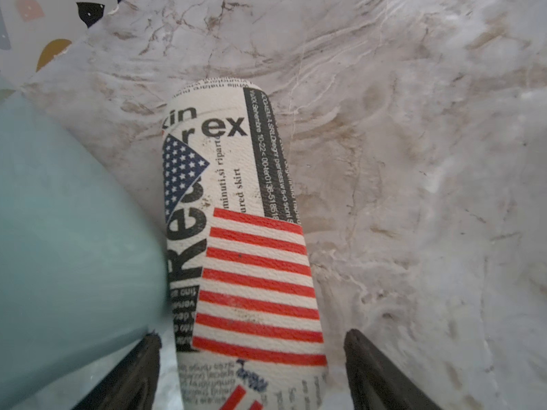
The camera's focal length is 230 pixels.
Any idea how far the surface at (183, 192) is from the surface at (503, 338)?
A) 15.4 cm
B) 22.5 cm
A
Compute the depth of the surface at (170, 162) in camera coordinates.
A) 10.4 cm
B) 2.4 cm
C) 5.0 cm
A
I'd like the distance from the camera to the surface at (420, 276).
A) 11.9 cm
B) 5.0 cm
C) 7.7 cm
A
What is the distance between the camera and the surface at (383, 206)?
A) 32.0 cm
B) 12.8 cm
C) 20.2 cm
B
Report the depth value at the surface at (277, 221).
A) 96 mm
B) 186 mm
A
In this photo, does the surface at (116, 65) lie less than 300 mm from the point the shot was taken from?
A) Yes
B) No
A
